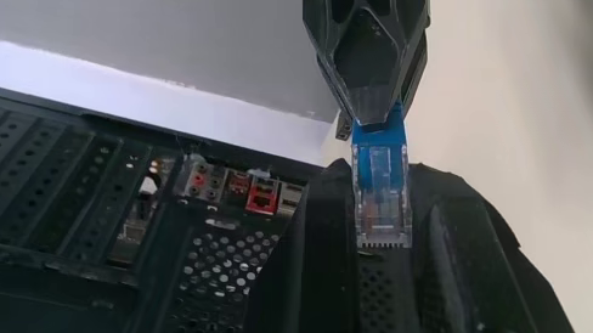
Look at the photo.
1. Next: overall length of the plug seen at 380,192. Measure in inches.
around 0.9 in
